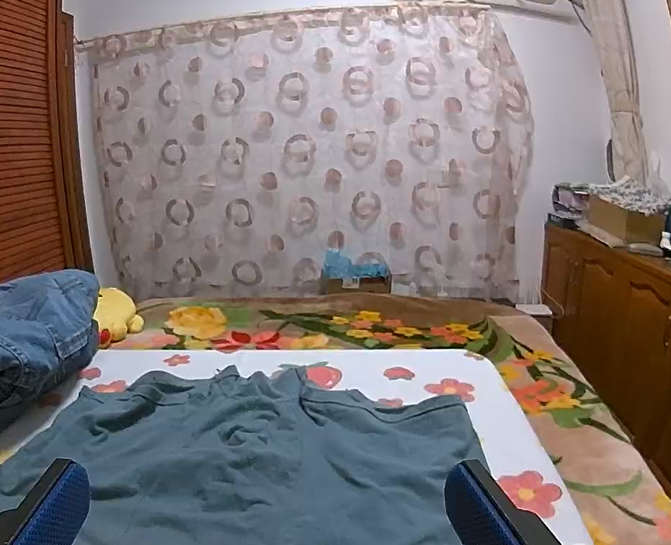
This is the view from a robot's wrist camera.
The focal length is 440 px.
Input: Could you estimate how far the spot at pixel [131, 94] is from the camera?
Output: around 2.06 m
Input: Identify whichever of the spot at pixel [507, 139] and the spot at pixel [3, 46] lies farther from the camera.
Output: the spot at pixel [507, 139]
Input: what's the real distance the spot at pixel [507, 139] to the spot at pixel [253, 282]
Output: around 1.47 m
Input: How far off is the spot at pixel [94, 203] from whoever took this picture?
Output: around 2.19 m
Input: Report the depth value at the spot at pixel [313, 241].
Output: around 2.21 m
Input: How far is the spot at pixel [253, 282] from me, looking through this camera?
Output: around 2.26 m
